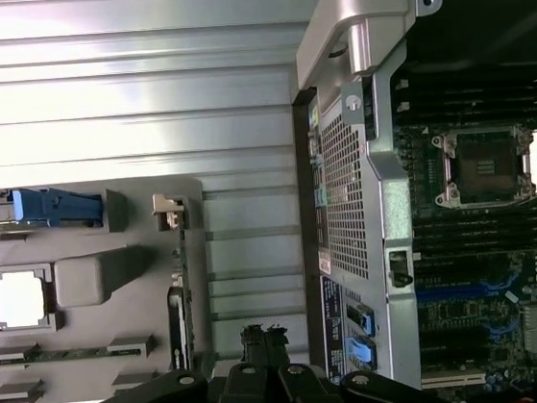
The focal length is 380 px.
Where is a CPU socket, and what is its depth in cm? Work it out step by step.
Location: (486, 163)
Edge pixels: (443, 170), (528, 165)
Size in pixels = sqrt((528 - 443)^2 + (170 - 165)^2) = 85 px
True size: about 8.1 cm
Depth = focal length * true size / size in pixels = 380 * 8.1 / 85 = 36.2 cm
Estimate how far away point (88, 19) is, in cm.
36.1
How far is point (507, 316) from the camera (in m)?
0.361
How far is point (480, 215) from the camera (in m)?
0.356
